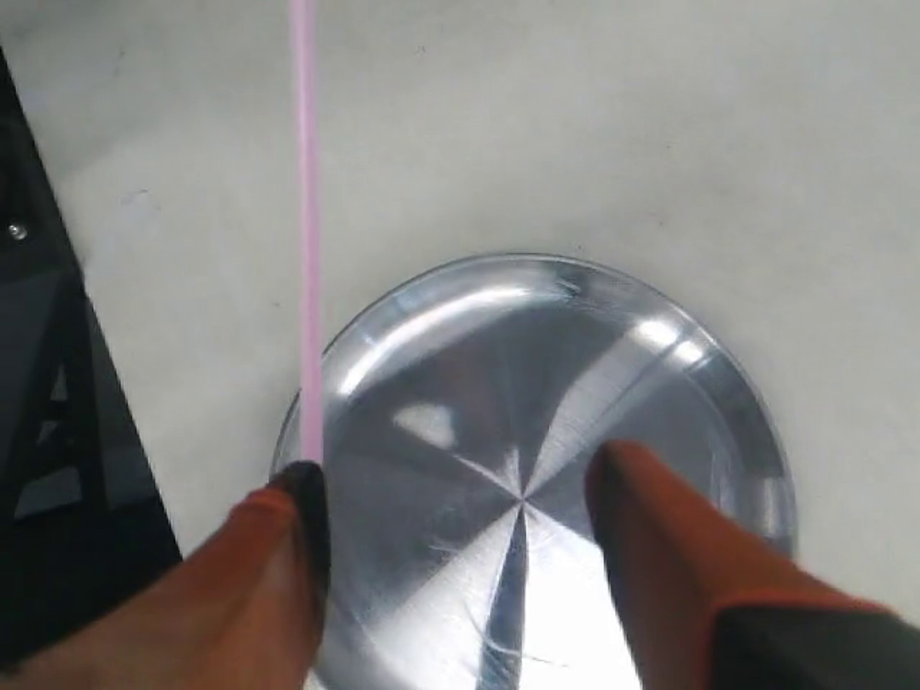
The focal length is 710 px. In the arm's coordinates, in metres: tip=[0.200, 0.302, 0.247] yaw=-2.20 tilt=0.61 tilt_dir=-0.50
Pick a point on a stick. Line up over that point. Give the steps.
Stick: pixel (309, 214)
Going straight down, the gripper lands at: (494, 498)
Error right in the picture ~ -0.112 m
Error up in the picture ~ 0.164 m
Picture right, in the arm's axes = (cos(yaw), sin(yaw)) = (cos(-2.20), sin(-2.20)) = (-0.589, -0.808)
Picture up, in the arm's axes = (-sin(yaw), cos(yaw)) = (0.808, -0.589)
Move = error right * picture right + error up * picture up = -0.112 * (-0.589, -0.808) + 0.164 * (0.808, -0.589) = (0.198, -0.006) m
New position = tip + move = (0.200, 0.302) + (0.198, -0.006) = (0.398, 0.296) m
Length of the move = sqrt(0.198**2 + (-0.006)**2) = 0.198 m
Lined up already (within 0.02 m)? 0.198 >= 0.02, so no
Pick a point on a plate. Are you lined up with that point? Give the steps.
Plate: pixel (689, 374)
Going straight down, the gripper lands at: (494, 498)
Error right in the picture ~ 0.102 m
Error up in the picture ~ 0.066 m
Picture right, in the arm's axes = (cos(yaw), sin(yaw)) = (cos(-2.20), sin(-2.20)) = (-0.589, -0.808)
Picture up, in the arm's axes = (-sin(yaw), cos(yaw)) = (0.808, -0.589)
Move = error right * picture right + error up * picture up = 0.102 * (-0.589, -0.808) + 0.066 * (0.808, -0.589) = (-0.007, -0.121) m
New position = tip + move = (0.200, 0.302) + (-0.007, -0.121) = (0.193, 0.181) m
Length of the move = sqrt((-0.007)**2 + (-0.121)**2) = 0.121 m
Lined up (within 0.02 m)? 0.121 >= 0.02, so no
